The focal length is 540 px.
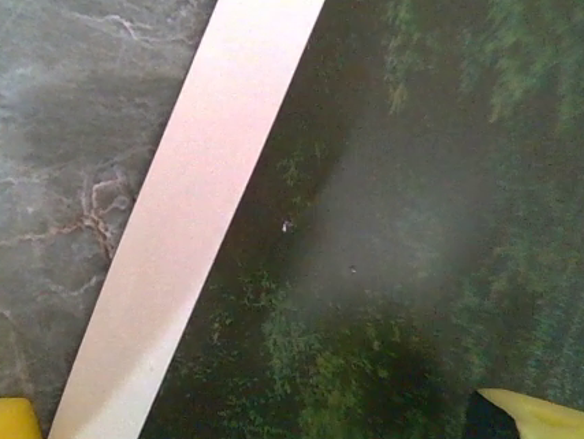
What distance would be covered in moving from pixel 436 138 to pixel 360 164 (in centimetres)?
1.6

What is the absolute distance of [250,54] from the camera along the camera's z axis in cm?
9.0

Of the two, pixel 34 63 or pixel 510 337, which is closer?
pixel 34 63

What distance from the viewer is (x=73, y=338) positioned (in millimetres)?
88

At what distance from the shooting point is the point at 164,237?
0.090m

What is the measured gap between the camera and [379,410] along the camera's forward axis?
4.15 inches

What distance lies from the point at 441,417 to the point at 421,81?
66 mm

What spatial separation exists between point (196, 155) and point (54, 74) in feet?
0.085

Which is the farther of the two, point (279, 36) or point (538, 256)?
point (538, 256)

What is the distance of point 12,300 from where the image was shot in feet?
0.278

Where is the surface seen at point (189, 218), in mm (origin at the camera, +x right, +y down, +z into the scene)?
(-18, 0, 90)

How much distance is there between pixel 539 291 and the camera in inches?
4.47

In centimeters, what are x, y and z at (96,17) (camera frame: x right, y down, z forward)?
(-3.1, -3.2, 8.3)

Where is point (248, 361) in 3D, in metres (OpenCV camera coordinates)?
(-0.008, 0.025, 0.096)

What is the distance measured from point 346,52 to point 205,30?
0.97 inches

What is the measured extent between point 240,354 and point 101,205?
36 mm

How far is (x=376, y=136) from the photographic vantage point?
98 mm

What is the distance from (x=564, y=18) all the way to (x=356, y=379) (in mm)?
79

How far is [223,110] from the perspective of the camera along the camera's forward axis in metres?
0.090

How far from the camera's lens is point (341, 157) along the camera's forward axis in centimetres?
9.6
